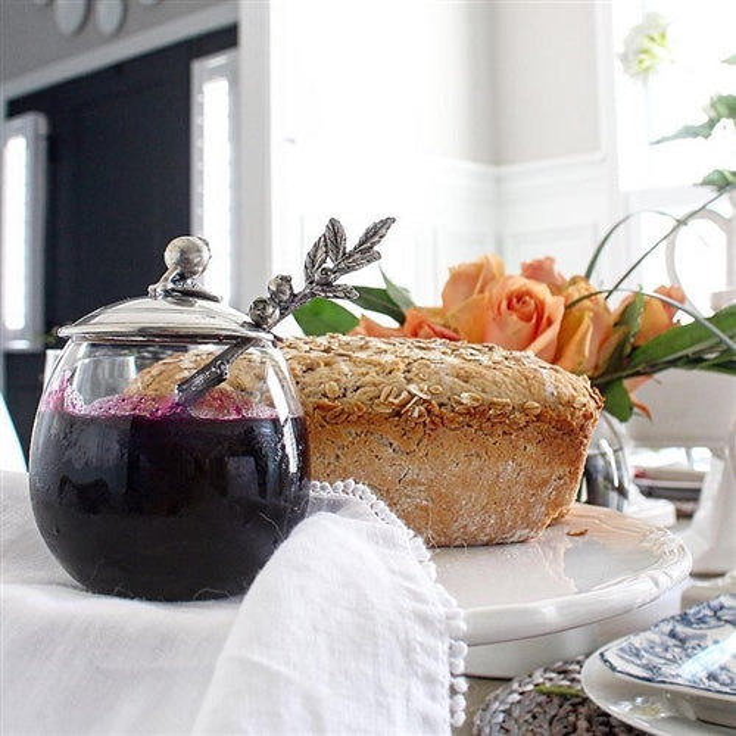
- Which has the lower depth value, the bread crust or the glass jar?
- the glass jar
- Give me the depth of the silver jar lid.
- about 52.9cm
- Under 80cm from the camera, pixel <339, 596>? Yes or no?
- yes
